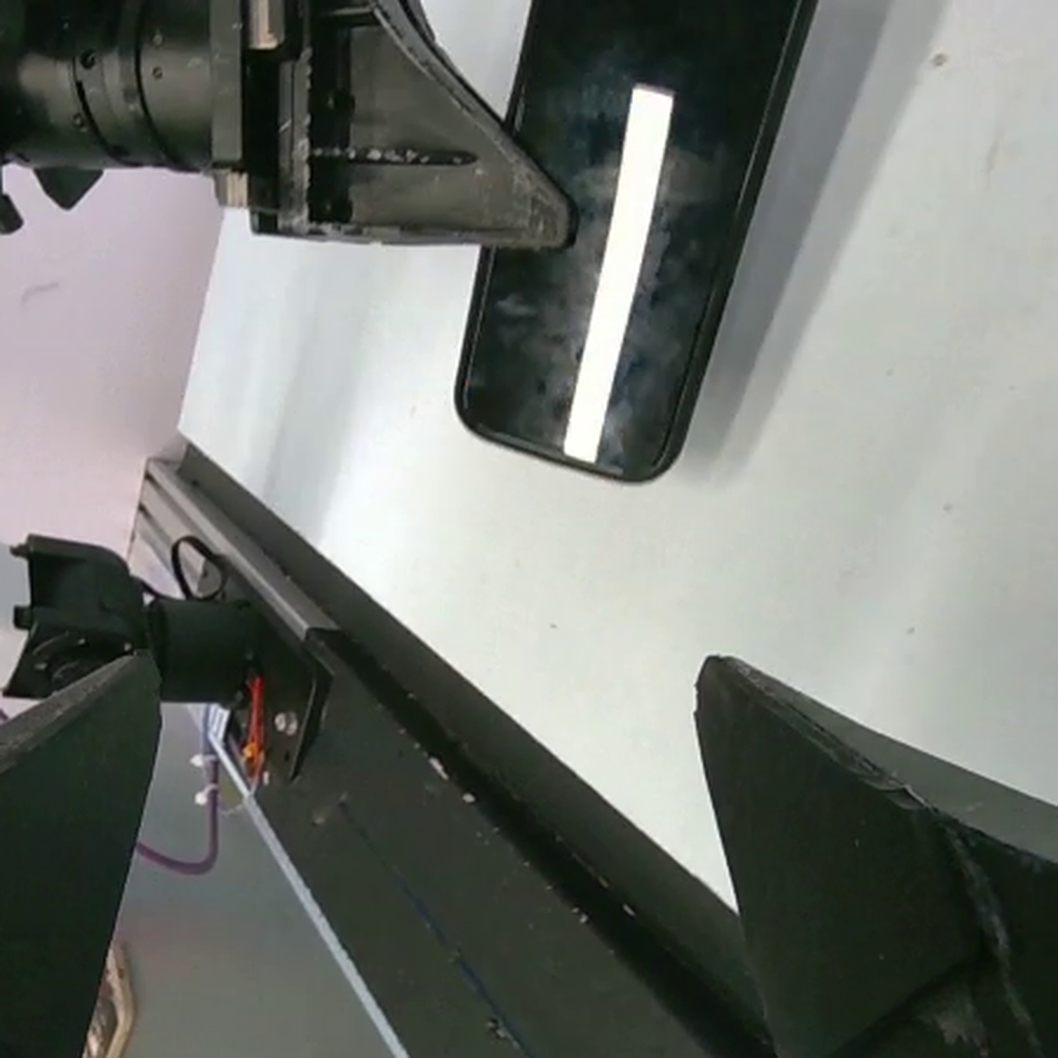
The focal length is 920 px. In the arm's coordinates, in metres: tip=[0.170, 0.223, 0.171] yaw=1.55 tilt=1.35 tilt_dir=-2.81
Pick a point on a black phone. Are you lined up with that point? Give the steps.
Black phone: pixel (647, 104)
Going straight down, the gripper lands at: (939, 724)
Offset right in the picture: about -0.019 m
Offset up in the picture: about 0.169 m
Picture right, in the arm's axes = (cos(yaw), sin(yaw)) = (cos(1.55), sin(1.55)) = (0.021, 1.000)
Picture up, in the arm's axes = (-sin(yaw), cos(yaw)) = (-1.000, 0.021)
Move = offset right * picture right + offset up * picture up = -0.019 * (0.021, 1.000) + 0.169 * (-1.000, 0.021) = (-0.169, -0.015) m
Target = tip + move = (0.170, 0.223) + (-0.169, -0.015) = (0.001, 0.208) m
Distance to move = sqrt((-0.169)^2 + (-0.015)^2) = 0.170 m
Lined up (within 0.02 m)? 0.170 >= 0.02, so no
